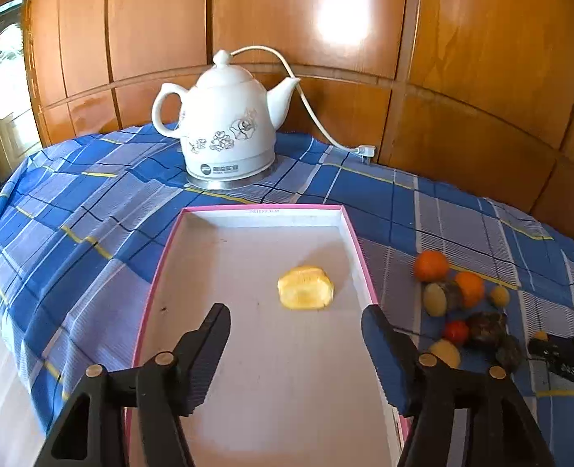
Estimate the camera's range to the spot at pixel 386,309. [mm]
229 millimetres.
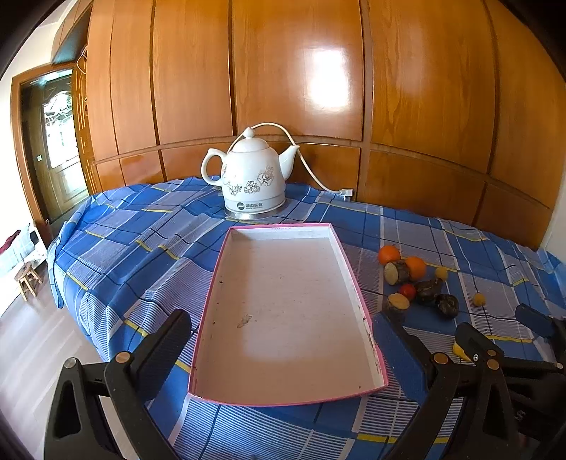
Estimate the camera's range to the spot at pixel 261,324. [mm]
257 millimetres.
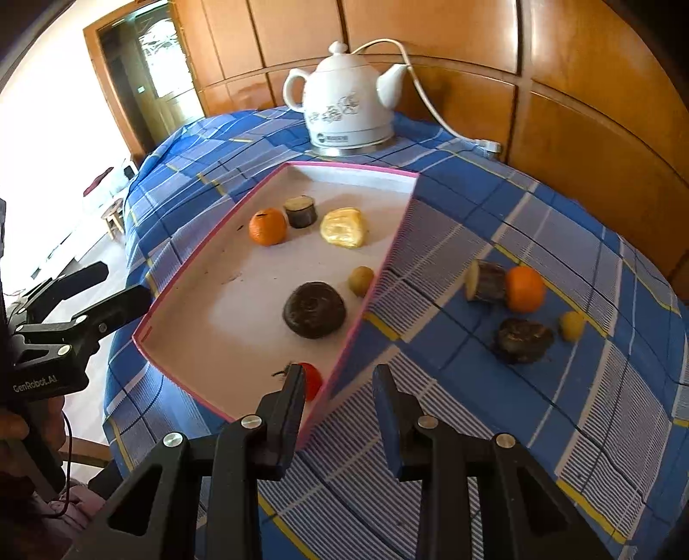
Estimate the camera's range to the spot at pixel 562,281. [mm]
209 millimetres.
